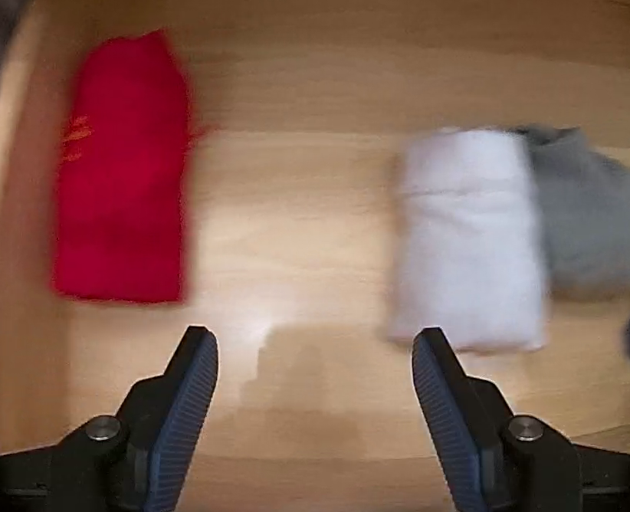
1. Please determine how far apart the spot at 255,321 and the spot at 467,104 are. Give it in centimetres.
15.7 centimetres.
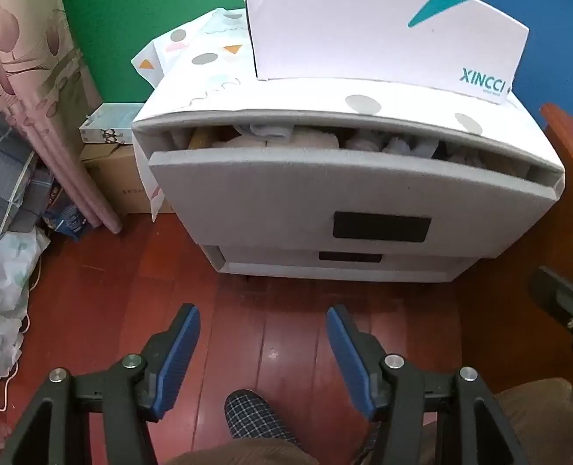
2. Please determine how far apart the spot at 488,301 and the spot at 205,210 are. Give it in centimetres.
60.3 centimetres.
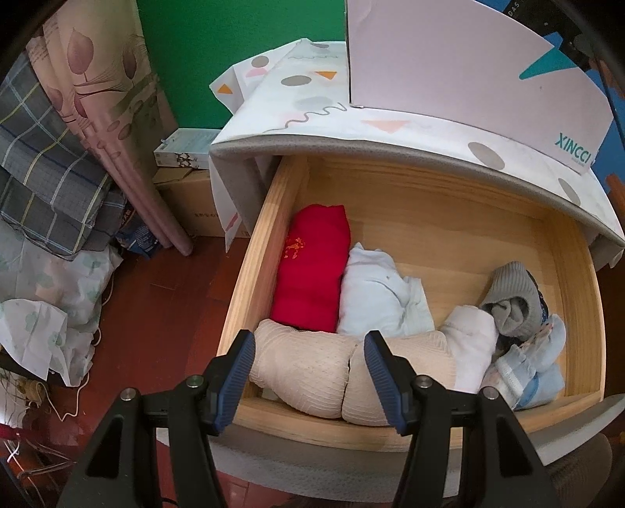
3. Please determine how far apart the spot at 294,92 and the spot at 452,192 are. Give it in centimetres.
24.3 centimetres.
